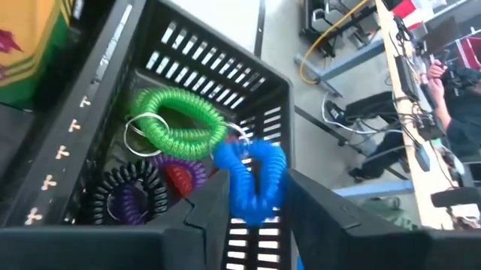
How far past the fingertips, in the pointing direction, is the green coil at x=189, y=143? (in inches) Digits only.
1.4
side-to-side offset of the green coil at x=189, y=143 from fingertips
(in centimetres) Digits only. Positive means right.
-3.9
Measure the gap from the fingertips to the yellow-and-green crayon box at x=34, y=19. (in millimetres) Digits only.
97
